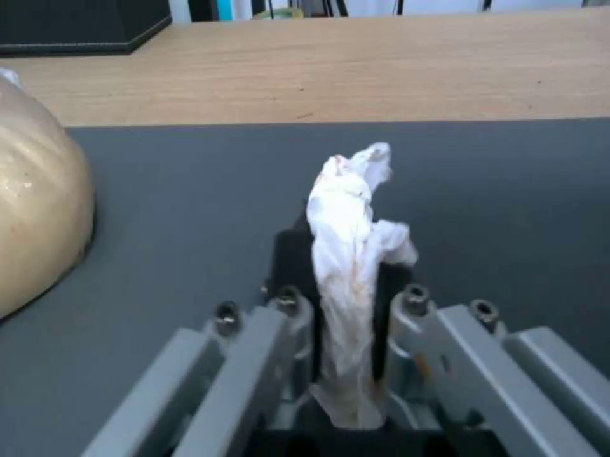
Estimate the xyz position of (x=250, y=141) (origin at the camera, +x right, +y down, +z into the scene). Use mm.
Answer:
(-35, -40, 194)

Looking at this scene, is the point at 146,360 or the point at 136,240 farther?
the point at 136,240

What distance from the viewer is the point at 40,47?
0.344 meters

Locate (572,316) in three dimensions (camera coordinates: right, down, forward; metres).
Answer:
(0.094, 0.024, 0.109)

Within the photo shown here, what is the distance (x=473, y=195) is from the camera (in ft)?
0.501

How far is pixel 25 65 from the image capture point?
0.330m

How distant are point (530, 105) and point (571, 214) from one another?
4.09 inches

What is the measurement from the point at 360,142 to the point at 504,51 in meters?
0.212

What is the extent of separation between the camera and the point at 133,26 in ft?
1.147

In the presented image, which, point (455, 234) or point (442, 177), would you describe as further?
point (442, 177)

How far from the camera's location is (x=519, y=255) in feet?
0.418

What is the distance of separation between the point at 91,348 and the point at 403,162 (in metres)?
0.157

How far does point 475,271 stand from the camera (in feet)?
0.404

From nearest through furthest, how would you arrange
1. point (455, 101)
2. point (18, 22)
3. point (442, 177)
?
point (442, 177), point (455, 101), point (18, 22)

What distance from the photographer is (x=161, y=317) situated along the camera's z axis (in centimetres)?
11.2

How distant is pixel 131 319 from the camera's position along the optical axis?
0.369ft

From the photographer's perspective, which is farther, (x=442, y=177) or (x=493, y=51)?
(x=493, y=51)

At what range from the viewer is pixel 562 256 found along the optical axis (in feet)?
0.416

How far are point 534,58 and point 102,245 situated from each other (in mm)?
353

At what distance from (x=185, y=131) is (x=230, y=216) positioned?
0.288 ft

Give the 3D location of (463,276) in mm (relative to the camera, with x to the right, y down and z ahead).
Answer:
(62, 14, 122)

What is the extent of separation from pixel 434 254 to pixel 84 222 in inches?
5.93

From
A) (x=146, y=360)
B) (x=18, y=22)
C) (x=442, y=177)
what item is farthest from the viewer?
(x=18, y=22)
